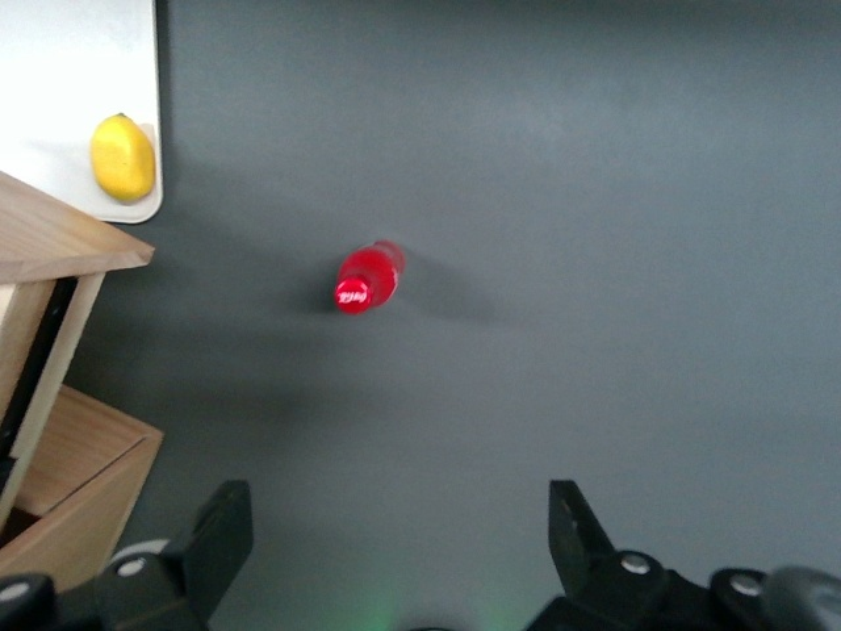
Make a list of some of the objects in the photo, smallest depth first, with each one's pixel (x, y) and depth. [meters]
1. red bottle: [369, 276], 0.397 m
2. yellow lemon: [122, 158], 0.492 m
3. wooden box: [74, 467], 0.500 m
4. white tray: [66, 66], 0.512 m

